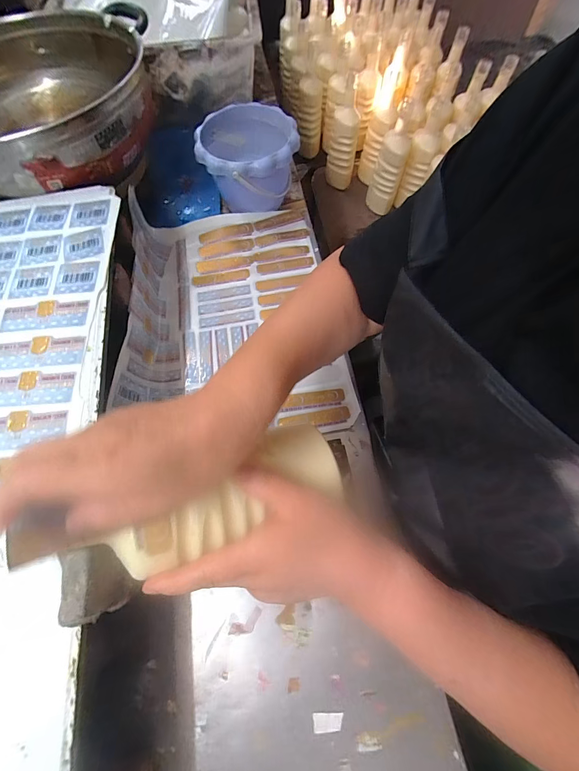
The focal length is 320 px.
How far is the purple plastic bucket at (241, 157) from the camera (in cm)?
54.3
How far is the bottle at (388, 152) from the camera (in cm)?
87.8
